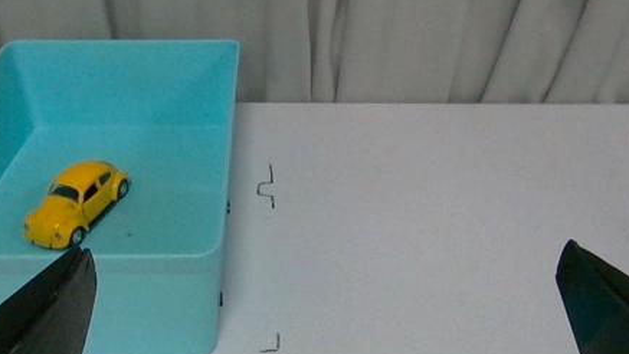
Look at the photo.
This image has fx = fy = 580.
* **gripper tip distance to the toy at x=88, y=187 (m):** 0.395
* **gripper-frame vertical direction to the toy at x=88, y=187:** down
